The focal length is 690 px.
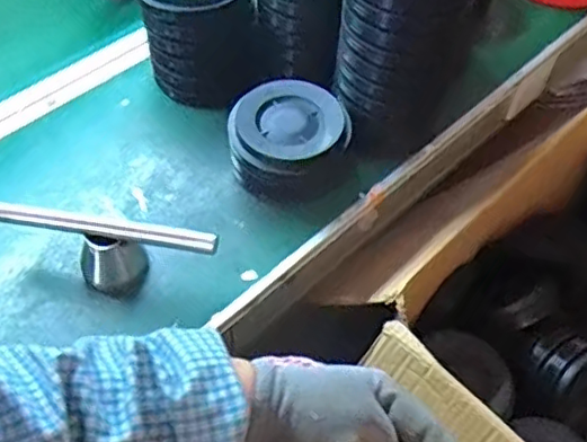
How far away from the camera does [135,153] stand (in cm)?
74.3

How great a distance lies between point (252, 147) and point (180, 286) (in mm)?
154

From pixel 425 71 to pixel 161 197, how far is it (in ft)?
0.986

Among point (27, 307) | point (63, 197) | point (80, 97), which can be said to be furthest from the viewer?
point (80, 97)

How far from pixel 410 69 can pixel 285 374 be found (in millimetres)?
399

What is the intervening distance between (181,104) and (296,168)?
0.654 ft

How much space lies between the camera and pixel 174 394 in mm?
361

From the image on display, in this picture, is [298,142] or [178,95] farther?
[178,95]

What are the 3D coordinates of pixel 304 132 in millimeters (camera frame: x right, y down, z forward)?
(11, -90, 694)

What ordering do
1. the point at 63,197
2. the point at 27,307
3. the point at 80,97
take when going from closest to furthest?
1. the point at 27,307
2. the point at 63,197
3. the point at 80,97

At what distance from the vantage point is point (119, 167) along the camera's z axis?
73.0 centimetres

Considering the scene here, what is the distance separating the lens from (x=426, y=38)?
0.670m

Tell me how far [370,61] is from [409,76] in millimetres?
43

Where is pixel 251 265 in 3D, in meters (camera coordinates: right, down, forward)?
(-0.040, 0.043, 0.663)

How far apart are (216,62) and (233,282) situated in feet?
0.898

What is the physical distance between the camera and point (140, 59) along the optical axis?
0.825 m

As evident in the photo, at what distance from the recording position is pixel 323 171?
703mm

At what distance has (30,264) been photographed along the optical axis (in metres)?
0.653

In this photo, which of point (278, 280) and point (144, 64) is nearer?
point (278, 280)

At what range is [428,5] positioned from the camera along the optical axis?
0.645 metres

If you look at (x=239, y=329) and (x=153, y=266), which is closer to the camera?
(x=153, y=266)

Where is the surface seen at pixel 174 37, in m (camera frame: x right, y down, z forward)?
(-0.132, -0.203, 0.758)

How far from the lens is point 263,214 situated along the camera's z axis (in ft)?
2.306
